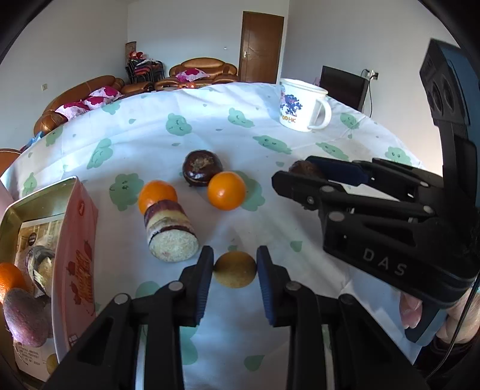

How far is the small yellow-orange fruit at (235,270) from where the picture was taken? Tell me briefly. It's roughly 11.2 centimetres from the lens.
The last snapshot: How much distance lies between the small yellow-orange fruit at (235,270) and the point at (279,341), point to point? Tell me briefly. It comes to 6.0 centimetres.
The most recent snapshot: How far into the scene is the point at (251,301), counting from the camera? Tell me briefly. Roughly 11.6 centimetres from the viewpoint.
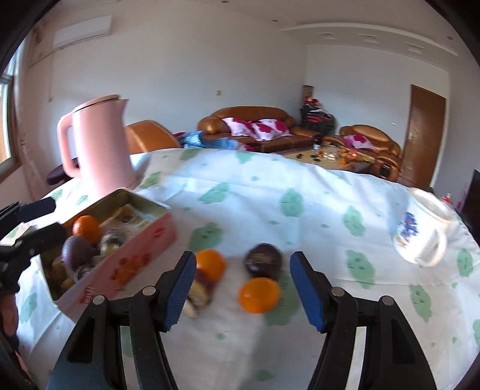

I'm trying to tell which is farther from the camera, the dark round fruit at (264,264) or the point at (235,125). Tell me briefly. The more distant is the point at (235,125).
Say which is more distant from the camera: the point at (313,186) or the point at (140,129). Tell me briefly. The point at (140,129).
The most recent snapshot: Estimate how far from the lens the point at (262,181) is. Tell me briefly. Close to 35.8 centimetres.
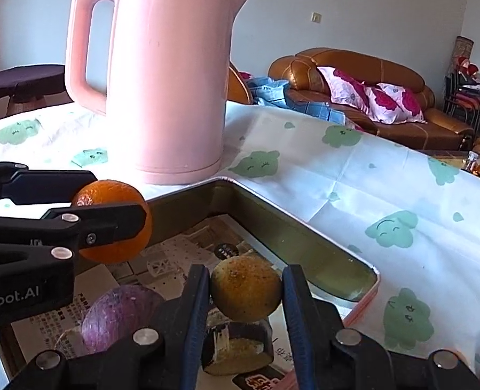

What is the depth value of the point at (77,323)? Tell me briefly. 17.2 centimetres or so.
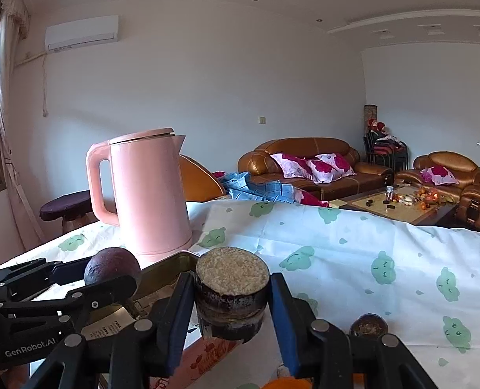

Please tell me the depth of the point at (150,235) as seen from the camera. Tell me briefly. Around 39.6 centimetres.
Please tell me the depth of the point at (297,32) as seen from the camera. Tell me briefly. Maybe 301.9 centimetres.
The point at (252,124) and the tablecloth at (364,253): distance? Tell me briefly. My estimate is 275.4 centimetres.
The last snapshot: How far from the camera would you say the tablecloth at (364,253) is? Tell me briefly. About 35.3 centimetres.
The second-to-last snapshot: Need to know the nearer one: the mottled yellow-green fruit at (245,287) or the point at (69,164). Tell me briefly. Going with the mottled yellow-green fruit at (245,287).
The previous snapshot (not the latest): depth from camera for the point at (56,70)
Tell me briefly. I'd say 163.3 centimetres.
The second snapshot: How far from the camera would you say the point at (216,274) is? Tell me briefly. The point at (216,274) sits about 18.0 centimetres away.
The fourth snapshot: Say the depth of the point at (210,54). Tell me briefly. Its depth is about 250.3 centimetres.
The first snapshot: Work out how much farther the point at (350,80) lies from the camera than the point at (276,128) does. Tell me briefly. By about 69.9 centimetres.
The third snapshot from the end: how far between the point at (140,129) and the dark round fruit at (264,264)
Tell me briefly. roughly 145.8 centimetres
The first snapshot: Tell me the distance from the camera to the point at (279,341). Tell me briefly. Looks like 9.6 centimetres.
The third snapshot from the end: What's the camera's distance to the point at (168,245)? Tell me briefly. Estimated at 23.5 centimetres.
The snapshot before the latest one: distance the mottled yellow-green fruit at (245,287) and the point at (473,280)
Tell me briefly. Approximately 27.0 centimetres.
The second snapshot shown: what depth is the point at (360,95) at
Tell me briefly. Roughly 278.2 centimetres from the viewpoint.
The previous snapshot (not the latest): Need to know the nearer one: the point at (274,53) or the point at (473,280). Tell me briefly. The point at (473,280), it seems.
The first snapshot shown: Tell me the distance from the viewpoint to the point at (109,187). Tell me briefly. 18.4 centimetres or so.
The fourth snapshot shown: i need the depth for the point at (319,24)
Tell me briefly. Looks like 306.5 centimetres.
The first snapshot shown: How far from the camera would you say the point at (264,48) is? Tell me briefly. Its depth is about 283.4 centimetres.
